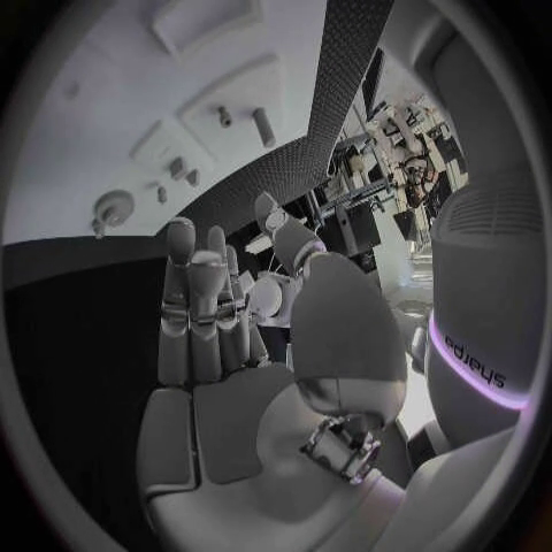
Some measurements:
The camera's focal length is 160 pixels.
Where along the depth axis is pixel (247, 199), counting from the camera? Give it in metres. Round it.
Around 0.44 metres
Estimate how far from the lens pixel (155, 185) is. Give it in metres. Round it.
Around 0.18 metres
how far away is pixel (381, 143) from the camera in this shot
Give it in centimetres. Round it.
Around 172 centimetres
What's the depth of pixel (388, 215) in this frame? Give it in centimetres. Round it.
Around 251 centimetres
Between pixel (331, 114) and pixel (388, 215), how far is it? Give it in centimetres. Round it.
Around 329 centimetres
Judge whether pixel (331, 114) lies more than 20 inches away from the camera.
No
